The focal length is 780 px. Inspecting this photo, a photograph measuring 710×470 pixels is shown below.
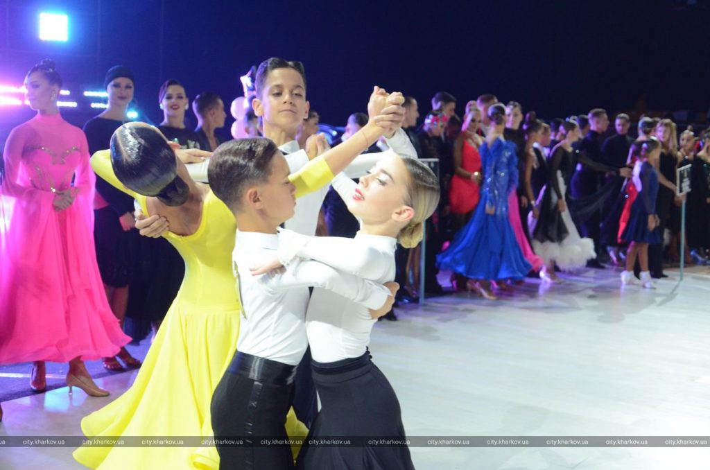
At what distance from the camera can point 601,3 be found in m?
12.2

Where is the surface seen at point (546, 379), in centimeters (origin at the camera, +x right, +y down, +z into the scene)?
(105, 79, 427)

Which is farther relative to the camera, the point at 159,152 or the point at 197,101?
the point at 197,101

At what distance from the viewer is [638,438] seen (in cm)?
343

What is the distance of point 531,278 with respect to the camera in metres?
7.65

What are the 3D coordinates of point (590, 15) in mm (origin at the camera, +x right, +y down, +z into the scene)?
(3674, -3425, 12148)

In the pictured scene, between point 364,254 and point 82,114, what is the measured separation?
640 centimetres

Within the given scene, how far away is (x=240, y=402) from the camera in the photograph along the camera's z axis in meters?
2.07

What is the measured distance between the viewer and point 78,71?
24.2ft

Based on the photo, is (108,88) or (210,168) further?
(108,88)

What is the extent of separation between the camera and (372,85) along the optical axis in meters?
9.08

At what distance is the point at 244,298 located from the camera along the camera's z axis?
6.93ft

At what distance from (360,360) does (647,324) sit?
13.8ft

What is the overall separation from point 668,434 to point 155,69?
19.1ft

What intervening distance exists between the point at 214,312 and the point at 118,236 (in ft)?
7.50

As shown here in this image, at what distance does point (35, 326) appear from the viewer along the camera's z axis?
3.75 metres

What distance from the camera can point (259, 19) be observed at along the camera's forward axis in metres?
8.08

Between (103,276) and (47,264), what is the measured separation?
1.98ft

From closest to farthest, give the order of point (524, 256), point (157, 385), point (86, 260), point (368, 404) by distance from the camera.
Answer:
point (368, 404) < point (157, 385) < point (86, 260) < point (524, 256)

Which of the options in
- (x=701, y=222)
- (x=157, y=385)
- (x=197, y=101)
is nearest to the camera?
(x=157, y=385)

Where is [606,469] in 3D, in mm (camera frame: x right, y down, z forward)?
(1001, 935, 3100)

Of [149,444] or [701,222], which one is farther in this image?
[701,222]

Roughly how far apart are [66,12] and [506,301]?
15.4ft
